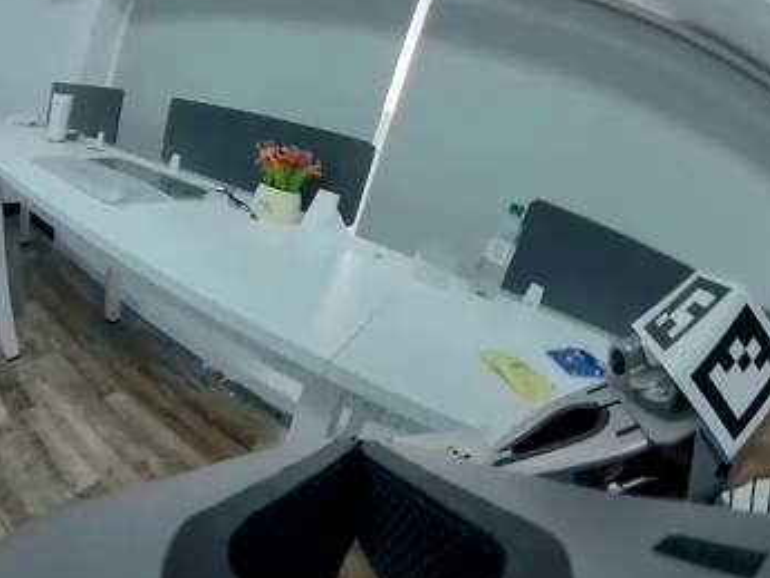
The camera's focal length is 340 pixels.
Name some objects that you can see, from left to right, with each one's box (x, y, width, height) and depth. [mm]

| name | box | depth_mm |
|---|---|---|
| white cup | [47, 94, 27, 49] | 996 |
| potted flower plant | [254, 141, 70, 82] | 785 |
| white cup | [413, 239, 45, 51] | 696 |
| clear plastic bottle | [471, 203, 53, 94] | 714 |
| yellow packet | [480, 350, 76, 54] | 398 |
| blue packet | [547, 348, 58, 31] | 500 |

